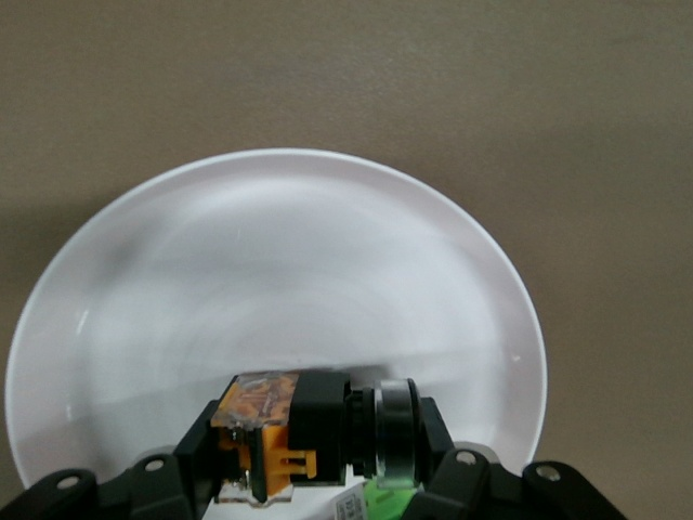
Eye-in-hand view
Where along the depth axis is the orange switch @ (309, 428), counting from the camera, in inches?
Approximately 4.9 in
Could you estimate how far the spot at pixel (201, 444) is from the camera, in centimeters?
Approximately 12.4 cm
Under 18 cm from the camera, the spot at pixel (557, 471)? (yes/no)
Yes
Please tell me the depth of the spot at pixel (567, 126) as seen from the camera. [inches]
Approximately 5.9 in
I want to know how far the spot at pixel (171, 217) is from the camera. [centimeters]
Approximately 13.6 cm
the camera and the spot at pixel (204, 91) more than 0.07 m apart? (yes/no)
Yes
